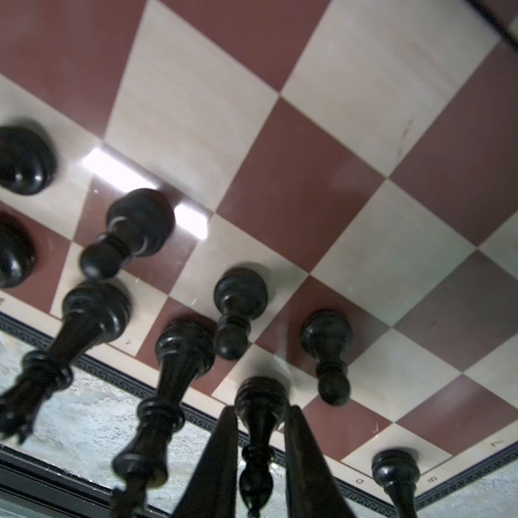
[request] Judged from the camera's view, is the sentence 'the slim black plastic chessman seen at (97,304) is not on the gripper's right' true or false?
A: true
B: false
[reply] A
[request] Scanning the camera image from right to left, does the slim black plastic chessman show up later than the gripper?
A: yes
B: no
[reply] A
